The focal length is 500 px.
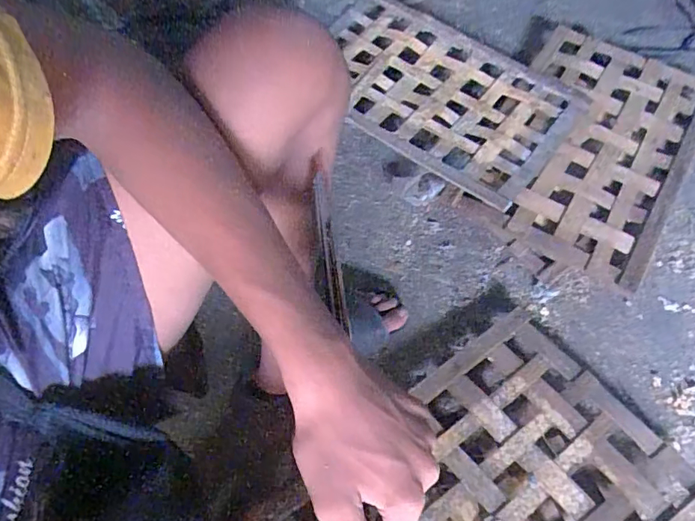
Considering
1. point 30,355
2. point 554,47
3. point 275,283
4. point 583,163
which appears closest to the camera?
point 275,283

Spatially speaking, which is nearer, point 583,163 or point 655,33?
point 583,163

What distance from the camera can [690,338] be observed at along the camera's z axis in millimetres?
764

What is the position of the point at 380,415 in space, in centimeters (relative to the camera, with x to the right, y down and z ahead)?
(2.1, 9.7, 31.1)

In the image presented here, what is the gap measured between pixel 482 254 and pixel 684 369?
34.1 cm

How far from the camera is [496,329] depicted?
761mm

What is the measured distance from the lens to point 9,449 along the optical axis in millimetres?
339

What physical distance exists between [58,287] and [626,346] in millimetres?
766

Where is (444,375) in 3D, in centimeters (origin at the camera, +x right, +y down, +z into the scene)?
(14.2, 16.9, 72.9)

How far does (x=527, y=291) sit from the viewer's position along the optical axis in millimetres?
810

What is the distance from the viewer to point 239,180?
35.4cm

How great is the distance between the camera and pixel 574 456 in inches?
25.74

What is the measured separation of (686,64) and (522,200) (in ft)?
1.645

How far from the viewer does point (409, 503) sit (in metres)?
0.295

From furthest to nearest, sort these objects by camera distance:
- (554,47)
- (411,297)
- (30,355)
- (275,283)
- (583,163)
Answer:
1. (554,47)
2. (583,163)
3. (411,297)
4. (30,355)
5. (275,283)

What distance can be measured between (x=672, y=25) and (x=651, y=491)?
101.6 centimetres

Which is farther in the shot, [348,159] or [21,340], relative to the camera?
[348,159]

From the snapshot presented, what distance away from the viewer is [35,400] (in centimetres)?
35.2

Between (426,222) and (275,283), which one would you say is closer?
(275,283)

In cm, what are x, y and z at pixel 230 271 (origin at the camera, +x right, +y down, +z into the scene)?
(-7.5, 0.7, 32.0)

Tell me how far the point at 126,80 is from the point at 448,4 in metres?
1.030

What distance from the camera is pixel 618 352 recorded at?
0.761 metres

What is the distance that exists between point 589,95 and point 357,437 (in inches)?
35.97
